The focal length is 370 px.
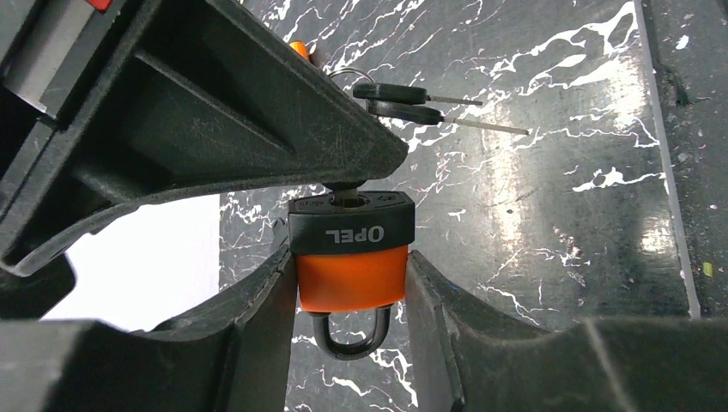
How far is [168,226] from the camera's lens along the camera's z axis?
2.266 feet

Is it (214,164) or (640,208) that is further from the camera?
(640,208)

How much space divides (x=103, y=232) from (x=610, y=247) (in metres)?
0.71

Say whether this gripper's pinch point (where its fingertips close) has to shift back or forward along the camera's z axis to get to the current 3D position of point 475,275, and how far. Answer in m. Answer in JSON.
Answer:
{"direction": "forward", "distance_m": 0.125}

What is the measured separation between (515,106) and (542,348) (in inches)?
9.79

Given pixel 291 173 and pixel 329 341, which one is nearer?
pixel 291 173

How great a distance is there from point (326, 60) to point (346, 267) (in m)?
0.39

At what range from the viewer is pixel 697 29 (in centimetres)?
18.9

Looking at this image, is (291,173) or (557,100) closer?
(291,173)

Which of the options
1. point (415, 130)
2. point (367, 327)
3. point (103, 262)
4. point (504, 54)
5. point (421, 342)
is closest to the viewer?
point (421, 342)

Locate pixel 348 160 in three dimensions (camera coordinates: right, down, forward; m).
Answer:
(-0.003, -0.015, 0.118)

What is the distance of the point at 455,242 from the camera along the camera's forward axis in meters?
0.29

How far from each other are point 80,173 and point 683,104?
0.26m

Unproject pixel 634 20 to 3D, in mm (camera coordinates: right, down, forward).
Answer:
(155, -106, 205)

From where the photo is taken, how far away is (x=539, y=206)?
0.24 metres

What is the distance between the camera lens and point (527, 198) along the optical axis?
247 mm

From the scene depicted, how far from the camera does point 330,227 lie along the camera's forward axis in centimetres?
12.3

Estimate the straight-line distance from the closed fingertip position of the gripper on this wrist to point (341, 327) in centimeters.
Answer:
27.4

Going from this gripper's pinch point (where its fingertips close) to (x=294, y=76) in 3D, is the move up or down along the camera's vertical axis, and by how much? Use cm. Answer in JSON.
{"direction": "up", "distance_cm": 5.6}

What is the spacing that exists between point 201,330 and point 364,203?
0.08m

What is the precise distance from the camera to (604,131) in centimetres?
21.3

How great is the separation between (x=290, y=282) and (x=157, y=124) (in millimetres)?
62

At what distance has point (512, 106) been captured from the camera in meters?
0.26

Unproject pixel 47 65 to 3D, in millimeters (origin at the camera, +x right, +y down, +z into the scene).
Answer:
(-71, -33, 84)

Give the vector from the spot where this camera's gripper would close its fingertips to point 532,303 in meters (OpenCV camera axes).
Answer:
(0.117, 0.043, 0.091)

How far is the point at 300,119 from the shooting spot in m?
0.11

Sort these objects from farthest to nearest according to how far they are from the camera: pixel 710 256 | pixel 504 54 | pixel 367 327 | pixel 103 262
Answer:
1. pixel 103 262
2. pixel 367 327
3. pixel 504 54
4. pixel 710 256
